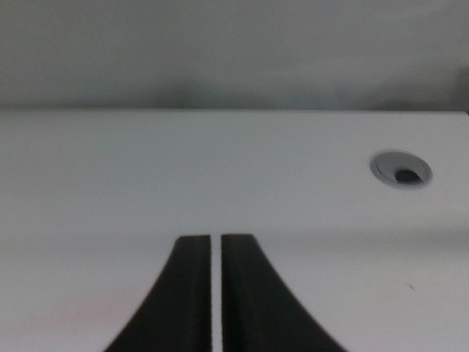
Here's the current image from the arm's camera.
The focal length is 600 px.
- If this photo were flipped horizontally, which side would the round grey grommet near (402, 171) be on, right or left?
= left
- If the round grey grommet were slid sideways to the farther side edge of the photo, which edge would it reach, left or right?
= left
